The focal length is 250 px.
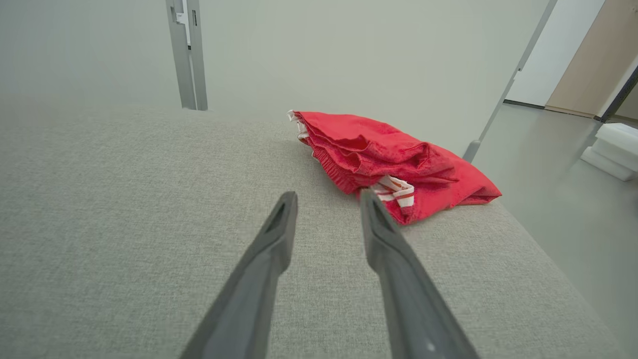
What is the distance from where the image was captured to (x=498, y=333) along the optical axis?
0.196 m

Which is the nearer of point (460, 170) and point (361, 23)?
point (460, 170)

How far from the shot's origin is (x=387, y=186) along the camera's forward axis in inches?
10.27

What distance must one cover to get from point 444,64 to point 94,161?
87.4cm

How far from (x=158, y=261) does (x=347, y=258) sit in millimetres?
154

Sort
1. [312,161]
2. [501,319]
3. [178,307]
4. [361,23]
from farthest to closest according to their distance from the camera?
1. [361,23]
2. [312,161]
3. [501,319]
4. [178,307]

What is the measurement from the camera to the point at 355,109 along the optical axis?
80.6cm

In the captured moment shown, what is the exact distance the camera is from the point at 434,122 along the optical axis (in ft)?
2.860

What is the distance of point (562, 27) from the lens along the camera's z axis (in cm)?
243.3

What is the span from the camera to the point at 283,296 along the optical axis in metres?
0.188

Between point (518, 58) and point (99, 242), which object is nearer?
point (99, 242)

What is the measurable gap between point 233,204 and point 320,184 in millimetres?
102

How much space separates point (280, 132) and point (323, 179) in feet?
0.455

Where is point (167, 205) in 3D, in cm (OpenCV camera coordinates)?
(-14.3, 2.5, 23.2)

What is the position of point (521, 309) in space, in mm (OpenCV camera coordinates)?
(181, 117, 216)

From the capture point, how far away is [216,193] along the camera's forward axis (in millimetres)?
257

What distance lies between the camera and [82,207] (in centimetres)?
21.4

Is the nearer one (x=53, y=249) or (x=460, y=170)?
(x=53, y=249)

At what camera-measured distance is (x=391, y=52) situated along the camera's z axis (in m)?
0.723

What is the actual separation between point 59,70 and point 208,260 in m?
0.869

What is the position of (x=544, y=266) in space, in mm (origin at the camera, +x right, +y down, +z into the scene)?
(249, 96, 267)

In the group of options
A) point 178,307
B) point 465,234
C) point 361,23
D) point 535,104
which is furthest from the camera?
point 535,104

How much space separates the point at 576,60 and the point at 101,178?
4.088 m
